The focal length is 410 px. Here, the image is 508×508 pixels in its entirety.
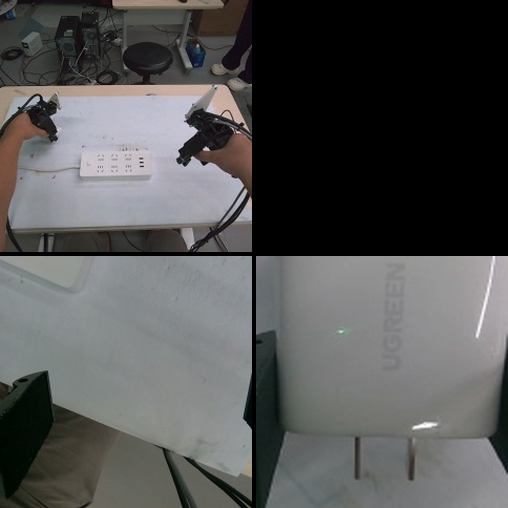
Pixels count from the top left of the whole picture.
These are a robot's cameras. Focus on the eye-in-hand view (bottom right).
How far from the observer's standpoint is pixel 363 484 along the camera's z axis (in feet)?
0.465

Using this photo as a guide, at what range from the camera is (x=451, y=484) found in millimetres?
143

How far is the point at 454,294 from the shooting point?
0.084 m

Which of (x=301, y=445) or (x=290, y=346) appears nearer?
(x=290, y=346)

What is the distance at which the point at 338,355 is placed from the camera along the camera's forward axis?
0.087m

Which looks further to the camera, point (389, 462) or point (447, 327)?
point (389, 462)

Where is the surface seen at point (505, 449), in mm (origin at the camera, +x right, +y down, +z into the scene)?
(28, 15, 97)

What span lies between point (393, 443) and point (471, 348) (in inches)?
2.29

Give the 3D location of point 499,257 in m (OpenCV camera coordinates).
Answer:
(0.024, -0.025, 0.082)

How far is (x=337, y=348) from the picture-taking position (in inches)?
3.40

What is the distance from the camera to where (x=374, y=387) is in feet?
0.293

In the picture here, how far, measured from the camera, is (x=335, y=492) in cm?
14.2

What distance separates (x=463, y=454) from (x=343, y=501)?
45 millimetres

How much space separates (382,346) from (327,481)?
0.071 meters

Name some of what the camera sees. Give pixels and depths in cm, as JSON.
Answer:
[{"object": "white UGREEN charger", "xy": [391, 311], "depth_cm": 8.4}]

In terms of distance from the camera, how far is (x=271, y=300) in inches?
4.68

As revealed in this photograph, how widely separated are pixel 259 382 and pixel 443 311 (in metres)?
0.041
